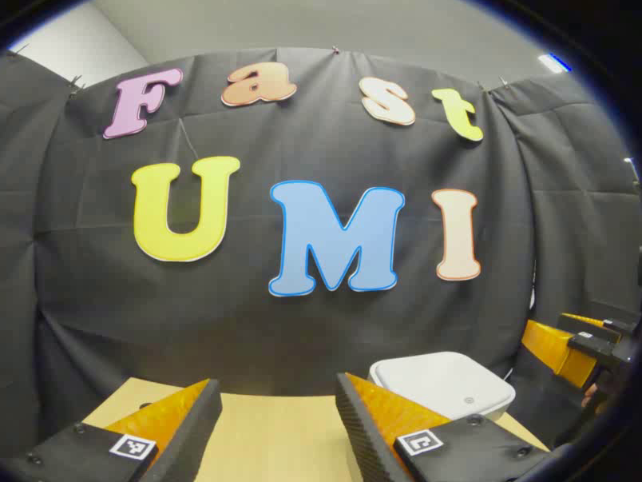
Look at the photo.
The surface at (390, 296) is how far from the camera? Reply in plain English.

The depth of the surface at (390, 296) is 66.3 cm.

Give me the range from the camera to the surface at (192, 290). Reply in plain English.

The distance between the camera and the surface at (192, 290) comes out to 58.3 cm.

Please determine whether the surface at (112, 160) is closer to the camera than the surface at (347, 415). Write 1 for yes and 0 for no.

0

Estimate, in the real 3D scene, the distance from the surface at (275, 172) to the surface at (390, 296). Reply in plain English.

From the surface at (275, 172) to the surface at (390, 296) it is 47.9 cm.

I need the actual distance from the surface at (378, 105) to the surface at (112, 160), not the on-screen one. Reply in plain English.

The surface at (378, 105) and the surface at (112, 160) sit about 85.6 cm from each other.

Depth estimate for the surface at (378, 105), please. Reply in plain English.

From the viewpoint of this photo, the surface at (378, 105) is 69.8 cm away.

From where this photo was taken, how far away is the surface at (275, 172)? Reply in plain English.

The picture puts the surface at (275, 172) at a depth of 64.1 cm.

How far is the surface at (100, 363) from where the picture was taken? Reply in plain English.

Judging by eye, the surface at (100, 363) is 50.8 cm from the camera.

